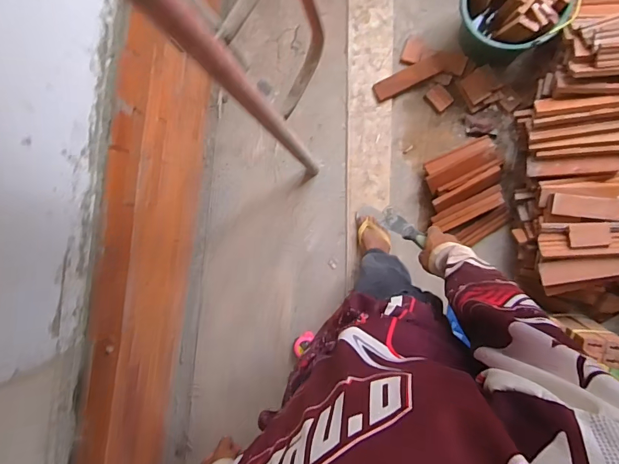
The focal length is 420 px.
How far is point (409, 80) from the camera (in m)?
1.385
